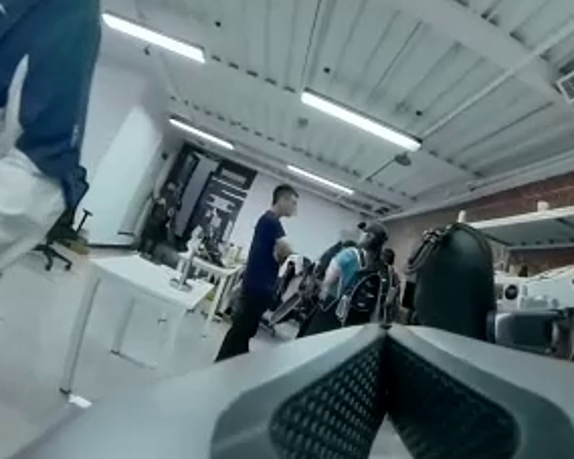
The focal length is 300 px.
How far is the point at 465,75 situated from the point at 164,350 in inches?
105.99

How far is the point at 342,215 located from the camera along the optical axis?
5.052m

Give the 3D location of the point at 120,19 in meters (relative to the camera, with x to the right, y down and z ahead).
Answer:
(-1.738, -1.889, 2.514)

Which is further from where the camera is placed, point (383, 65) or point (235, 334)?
point (235, 334)

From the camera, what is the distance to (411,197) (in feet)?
15.622

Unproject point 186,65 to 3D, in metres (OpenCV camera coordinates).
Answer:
(-1.420, -2.075, 3.767)

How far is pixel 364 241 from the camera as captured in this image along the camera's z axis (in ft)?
7.859

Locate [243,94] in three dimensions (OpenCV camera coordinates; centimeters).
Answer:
(-64.5, -176.9, 391.8)

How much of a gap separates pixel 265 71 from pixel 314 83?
0.593 m

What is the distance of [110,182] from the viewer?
4.880 m

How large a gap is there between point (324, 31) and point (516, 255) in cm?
267.5

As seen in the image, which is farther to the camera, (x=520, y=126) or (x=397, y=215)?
(x=397, y=215)

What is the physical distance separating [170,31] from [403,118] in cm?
283.9

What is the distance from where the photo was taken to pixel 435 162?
346.3 cm

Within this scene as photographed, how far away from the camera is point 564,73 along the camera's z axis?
1.277m

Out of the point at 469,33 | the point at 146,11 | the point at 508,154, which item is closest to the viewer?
the point at 469,33

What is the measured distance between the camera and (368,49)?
6.955 ft

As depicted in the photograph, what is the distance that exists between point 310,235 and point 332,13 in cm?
354.1

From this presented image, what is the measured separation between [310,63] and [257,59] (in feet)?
2.177

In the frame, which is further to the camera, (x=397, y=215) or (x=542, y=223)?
(x=397, y=215)

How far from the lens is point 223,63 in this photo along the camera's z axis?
334.5 cm

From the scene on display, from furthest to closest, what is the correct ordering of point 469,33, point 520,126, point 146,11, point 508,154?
point 146,11
point 508,154
point 520,126
point 469,33

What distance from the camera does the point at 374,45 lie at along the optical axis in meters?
2.047
